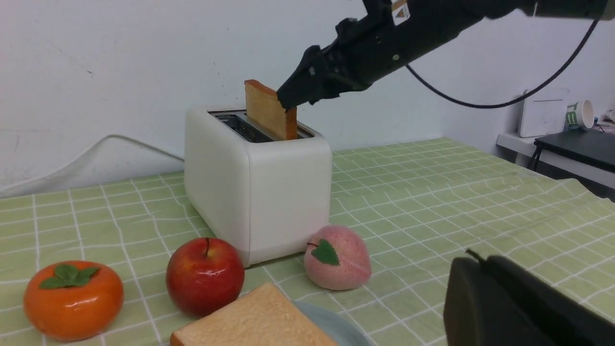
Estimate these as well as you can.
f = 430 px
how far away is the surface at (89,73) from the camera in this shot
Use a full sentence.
Measured from the camera, the surface at (89,73) is 68.4 cm away.
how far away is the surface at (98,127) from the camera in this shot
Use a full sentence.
Measured from the camera, the surface at (98,127) is 72.2 cm away.
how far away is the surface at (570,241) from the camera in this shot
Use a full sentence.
Measured from the camera, the surface at (570,241) is 74.0 cm away.
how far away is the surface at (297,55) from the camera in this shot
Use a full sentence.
Measured from the camera, the surface at (297,55) is 85.6 cm away.
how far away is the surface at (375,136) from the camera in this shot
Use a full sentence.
Measured from the camera, the surface at (375,136) is 106.9 cm away.
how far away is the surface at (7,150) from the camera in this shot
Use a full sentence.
Measured from the camera, the surface at (7,150) is 66.7 cm away.
